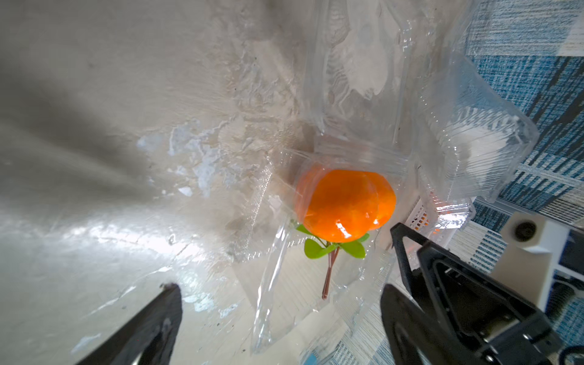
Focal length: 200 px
1. how far between pixel column 127, row 274 and pixel column 366, row 80
In cm, please. Use a full sentence.
The straight-line distance between pixel column 127, row 274 and pixel column 366, row 80 is 22.1cm.
2. Can you measure pixel column 333, row 125 to pixel column 353, row 49 in cm? Use a full sentence.
The estimated distance from pixel column 353, row 49 to pixel column 333, row 125 is 5.5cm.
3. Does pixel column 333, row 125 or pixel column 84, row 143 sit farther from the camera? Use a full sentence.
Of pixel column 333, row 125 and pixel column 84, row 143, the more remote from the camera is pixel column 333, row 125.
4. Need the closer of pixel column 414, row 24 and pixel column 80, row 71 to the camera. Use a full sentence.
Measured from the camera, the closer of pixel column 414, row 24 and pixel column 80, row 71 is pixel column 80, row 71.
5. How far away does pixel column 366, row 80 sit from the point where this was shot in cm? Use a full sentence.
The picture puts pixel column 366, row 80 at a depth of 18.4cm.
6. How do pixel column 127, row 274 and pixel column 353, row 49 compare, which is closer to the camera? Use a full sentence.
When pixel column 127, row 274 and pixel column 353, row 49 are compared by distance to the camera, the closer is pixel column 127, row 274.
7. Roughly how far is pixel column 80, row 71 from pixel column 84, row 143 in the actual scene in cm? Use a full sentence.
The real-world distance between pixel column 80, row 71 and pixel column 84, row 143 is approximately 2.5cm.
